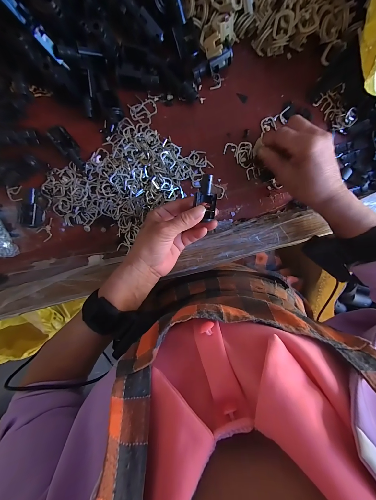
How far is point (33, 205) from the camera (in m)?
0.271
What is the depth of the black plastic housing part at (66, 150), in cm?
26.7
